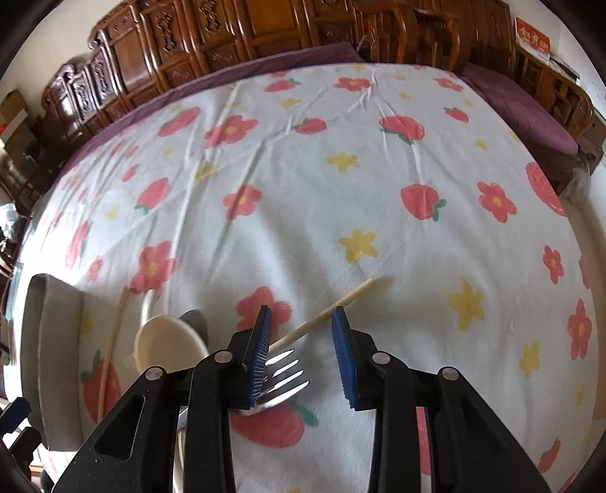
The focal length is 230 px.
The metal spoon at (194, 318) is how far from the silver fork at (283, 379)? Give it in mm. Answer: ~74 mm.
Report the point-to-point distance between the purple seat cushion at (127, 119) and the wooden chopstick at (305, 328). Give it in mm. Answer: ~1226 mm.
